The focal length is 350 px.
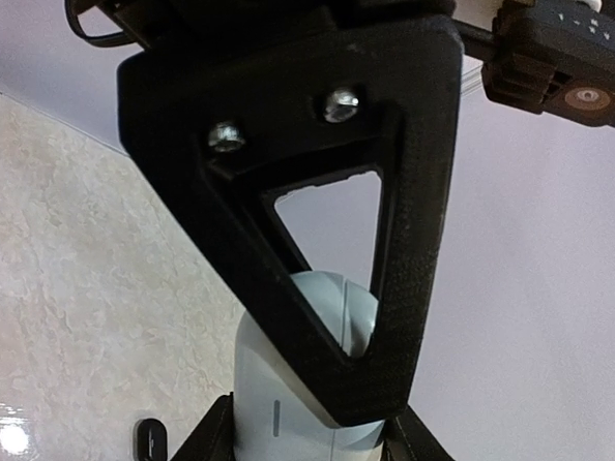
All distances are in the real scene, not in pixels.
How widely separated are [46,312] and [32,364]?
6.7cm

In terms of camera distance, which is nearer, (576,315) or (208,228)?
(208,228)

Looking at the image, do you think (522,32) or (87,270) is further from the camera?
(87,270)

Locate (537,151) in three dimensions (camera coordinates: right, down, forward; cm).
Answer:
(43.9, -15.0, 56.4)

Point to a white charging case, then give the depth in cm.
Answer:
(282, 395), 7.5 cm

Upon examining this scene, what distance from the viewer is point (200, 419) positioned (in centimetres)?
44.5

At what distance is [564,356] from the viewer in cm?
44.9

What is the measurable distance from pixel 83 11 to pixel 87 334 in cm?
42.9

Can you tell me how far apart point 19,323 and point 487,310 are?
67.8cm

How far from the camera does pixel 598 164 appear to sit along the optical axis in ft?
1.606

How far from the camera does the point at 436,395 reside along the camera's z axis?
0.545 meters

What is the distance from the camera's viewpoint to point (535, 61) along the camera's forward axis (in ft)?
0.240

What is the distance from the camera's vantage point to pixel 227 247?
2.45 inches

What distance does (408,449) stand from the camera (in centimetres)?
6.6

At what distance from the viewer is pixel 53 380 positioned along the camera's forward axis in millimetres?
296

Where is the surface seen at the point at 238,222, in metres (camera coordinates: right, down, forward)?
(-0.012, -0.001, 0.062)

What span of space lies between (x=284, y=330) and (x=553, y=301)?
0.600m
